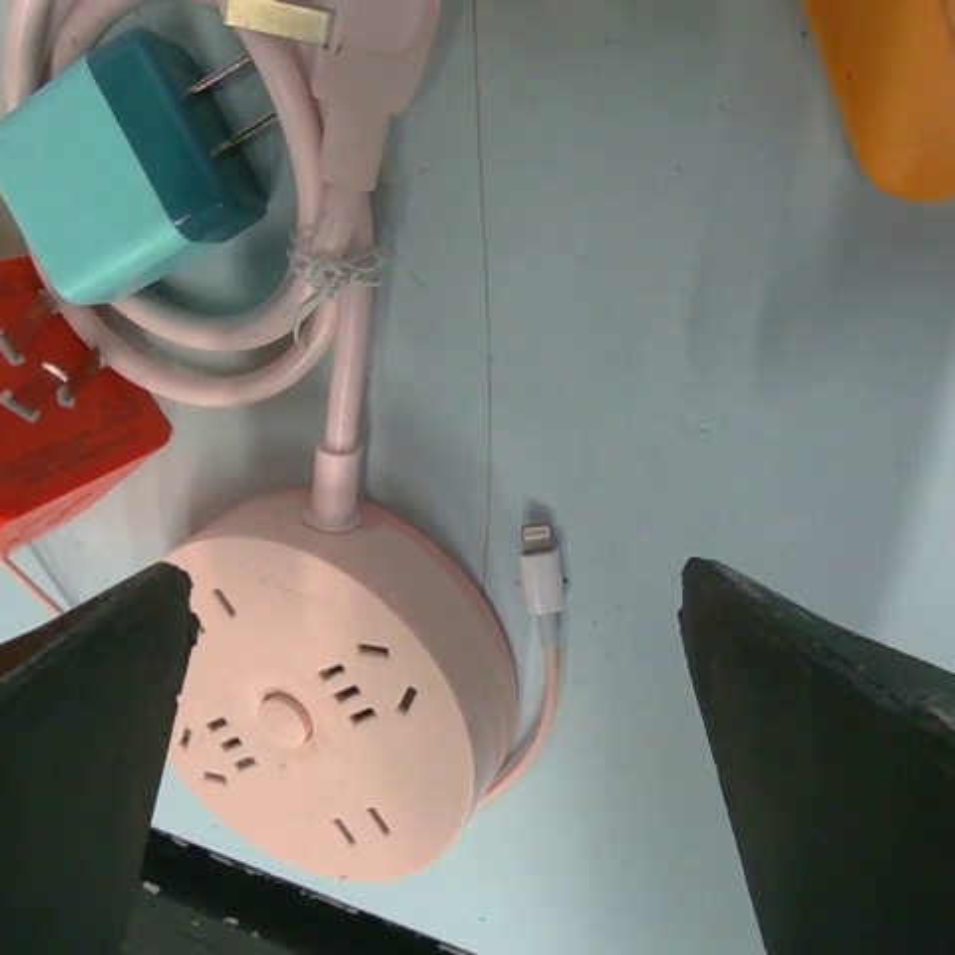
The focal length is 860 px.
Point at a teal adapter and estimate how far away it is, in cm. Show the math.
Position in the image: (128, 190)
Opposite edges: (19, 222), (221, 114)
Size in the image = √((221 - 19)² + (222 - 114)²) = 229 px
Real size ≈ 4.7 cm
Depth = focal length · real size / size in the image = 860 · 4.7 / 229 = 17.7 cm
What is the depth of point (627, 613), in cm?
19.3
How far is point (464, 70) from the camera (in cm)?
16.5
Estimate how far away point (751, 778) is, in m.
0.12
